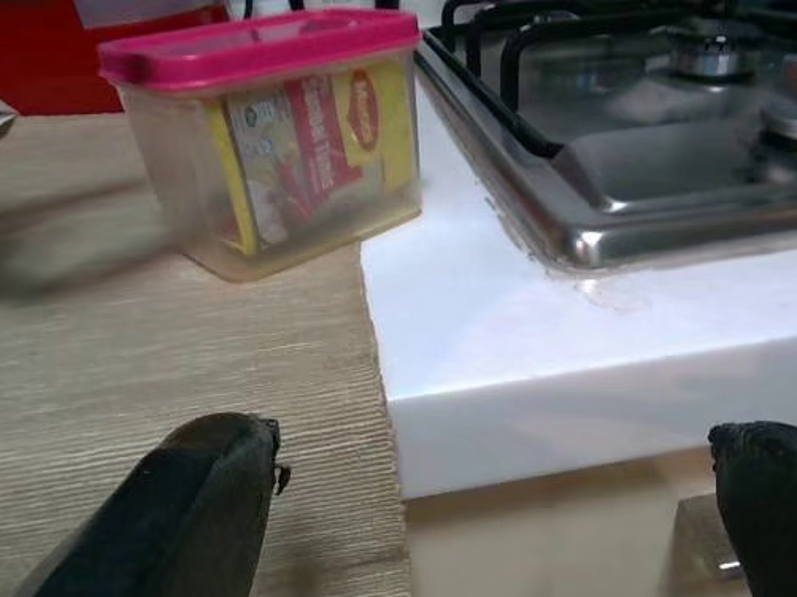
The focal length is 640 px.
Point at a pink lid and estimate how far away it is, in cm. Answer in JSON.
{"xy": [238, 51], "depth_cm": 17.1}
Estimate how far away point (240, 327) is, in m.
0.181
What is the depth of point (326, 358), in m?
0.165
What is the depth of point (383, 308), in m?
0.189
